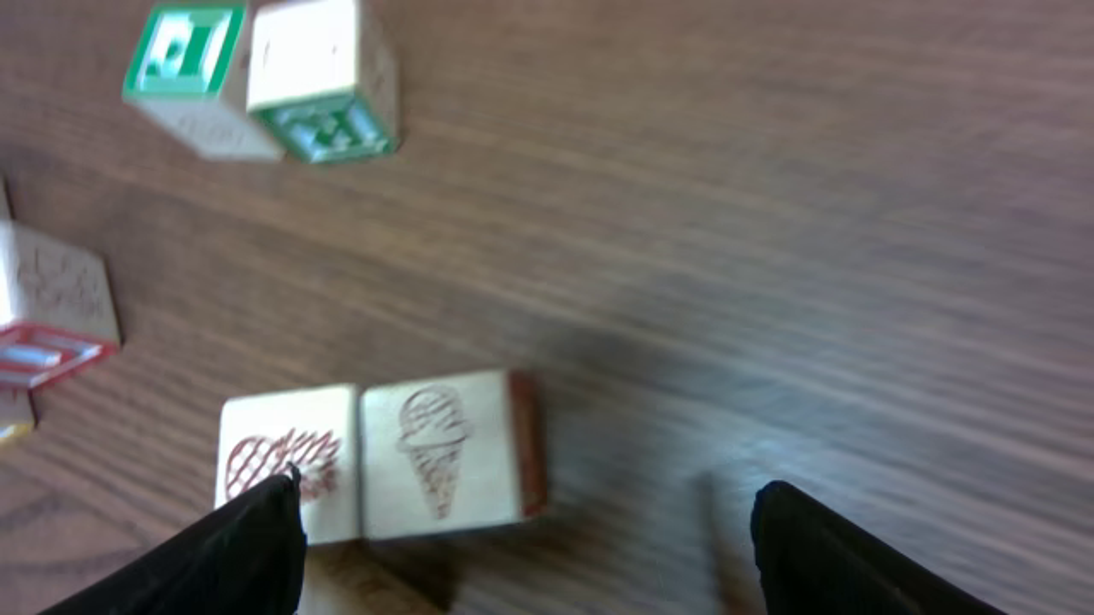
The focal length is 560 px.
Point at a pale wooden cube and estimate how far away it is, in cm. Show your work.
Position in the image: (453, 463)
Endpoints: (438, 377), (456, 528)
Size in the image = sqrt((456 - 438)**2 + (528 - 377)**2) = 152 px
True size ~ 2.9 cm
Distance = focal length * true size / size in the image = 560 * 2.9 / 152 = 10.7 cm
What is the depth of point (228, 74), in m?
0.144
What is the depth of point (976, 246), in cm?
13.5
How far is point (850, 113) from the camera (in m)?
0.150
